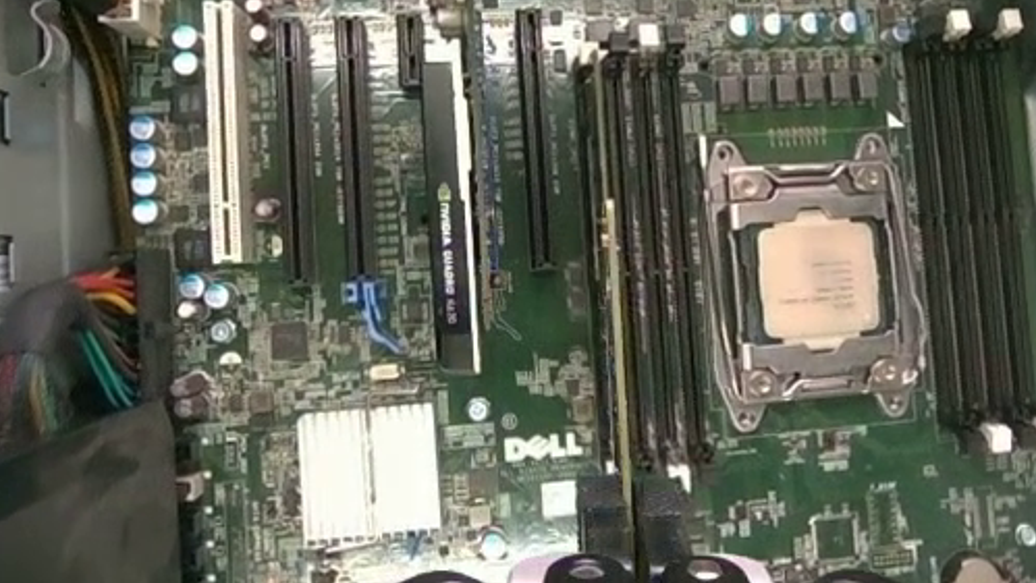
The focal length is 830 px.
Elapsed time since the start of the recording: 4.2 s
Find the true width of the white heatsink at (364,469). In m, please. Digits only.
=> 0.043
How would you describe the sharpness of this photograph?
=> The image is somewhat soft, so the finest details and small printed text are difficult to make out.
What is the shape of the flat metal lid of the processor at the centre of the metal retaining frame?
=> It is roughly square.
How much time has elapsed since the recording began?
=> 4.2 seconds
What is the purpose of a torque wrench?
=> A torque wrench is used to tighten a fastener to a specified torque.
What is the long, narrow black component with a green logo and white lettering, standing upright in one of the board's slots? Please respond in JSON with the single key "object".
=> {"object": "graphics card"}
